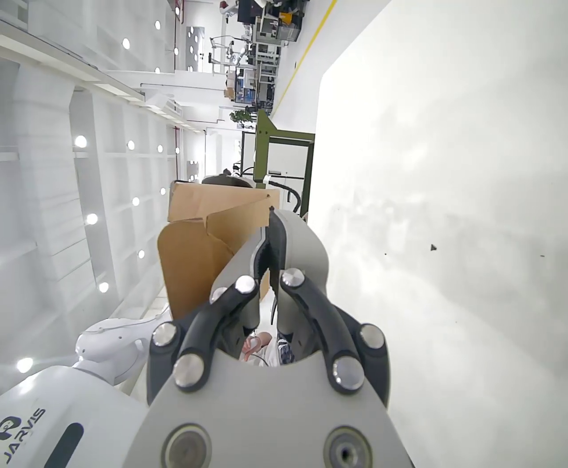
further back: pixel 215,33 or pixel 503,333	pixel 215,33
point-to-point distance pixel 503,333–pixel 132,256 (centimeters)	580
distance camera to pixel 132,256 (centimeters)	468
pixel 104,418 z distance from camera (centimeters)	28
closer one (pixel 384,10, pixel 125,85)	pixel 384,10
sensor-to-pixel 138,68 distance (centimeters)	414
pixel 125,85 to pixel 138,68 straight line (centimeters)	107
